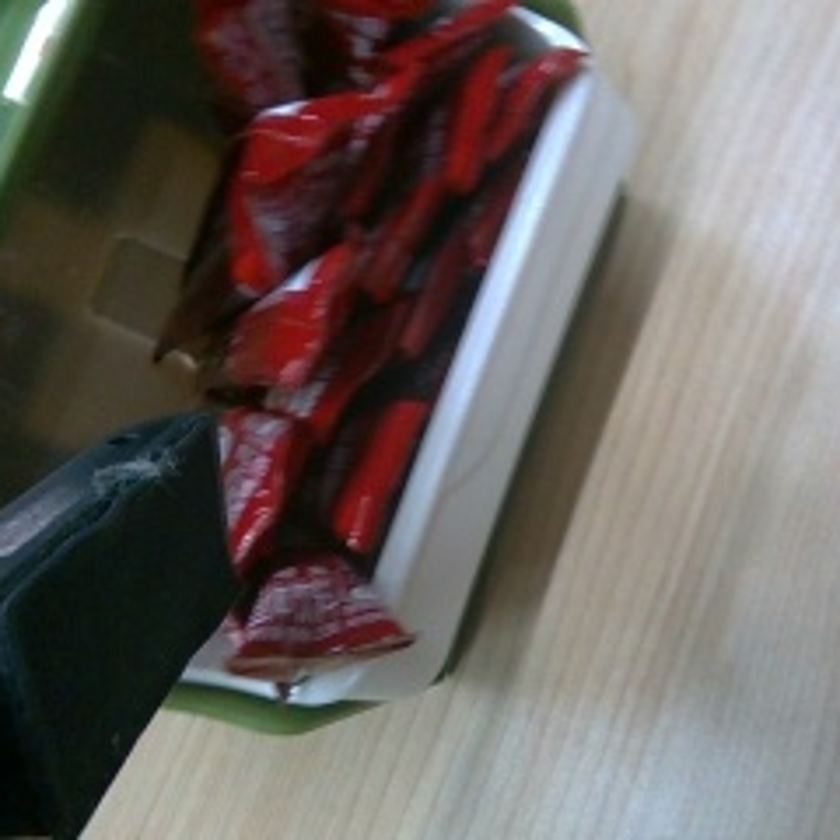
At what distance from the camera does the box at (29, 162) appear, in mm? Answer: 111
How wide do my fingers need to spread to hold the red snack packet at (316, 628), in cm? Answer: 2.4
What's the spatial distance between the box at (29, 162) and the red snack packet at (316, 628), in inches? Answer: 3.2
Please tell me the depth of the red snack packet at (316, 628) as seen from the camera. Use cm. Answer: 12.3
